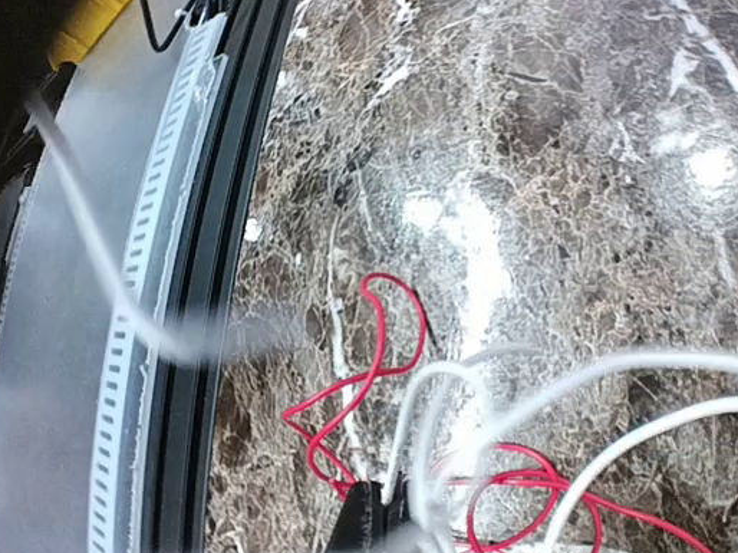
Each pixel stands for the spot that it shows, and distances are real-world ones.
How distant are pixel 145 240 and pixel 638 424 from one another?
0.287 meters

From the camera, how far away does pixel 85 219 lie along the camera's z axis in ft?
1.240

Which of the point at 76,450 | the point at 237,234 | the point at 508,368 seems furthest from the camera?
the point at 76,450

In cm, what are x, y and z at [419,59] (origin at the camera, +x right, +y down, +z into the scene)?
(2.2, -9.5, 20.2)

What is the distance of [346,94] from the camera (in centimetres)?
22.3

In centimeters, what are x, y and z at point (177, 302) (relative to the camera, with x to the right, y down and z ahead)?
(-10.6, 1.5, 25.8)

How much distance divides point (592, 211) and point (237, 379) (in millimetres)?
163

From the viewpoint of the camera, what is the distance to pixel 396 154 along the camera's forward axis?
0.195 meters

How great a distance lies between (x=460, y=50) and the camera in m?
0.190

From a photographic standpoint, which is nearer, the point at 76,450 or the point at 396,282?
the point at 396,282

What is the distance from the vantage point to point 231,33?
0.316 meters

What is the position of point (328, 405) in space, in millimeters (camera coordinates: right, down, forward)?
(-16, 49, 183)

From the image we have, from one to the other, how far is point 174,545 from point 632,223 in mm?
249

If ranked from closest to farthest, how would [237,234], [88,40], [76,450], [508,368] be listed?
[508,368] < [237,234] < [76,450] < [88,40]

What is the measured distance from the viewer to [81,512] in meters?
0.274

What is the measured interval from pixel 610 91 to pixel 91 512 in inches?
14.34

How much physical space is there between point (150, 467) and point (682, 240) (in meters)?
0.265

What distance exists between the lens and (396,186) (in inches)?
7.51

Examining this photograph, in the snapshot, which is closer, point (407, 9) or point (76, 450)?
point (407, 9)

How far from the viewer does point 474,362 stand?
15.3 centimetres

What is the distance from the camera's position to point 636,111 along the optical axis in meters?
0.140

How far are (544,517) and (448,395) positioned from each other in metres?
0.050

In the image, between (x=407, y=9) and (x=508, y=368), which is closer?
(x=508, y=368)
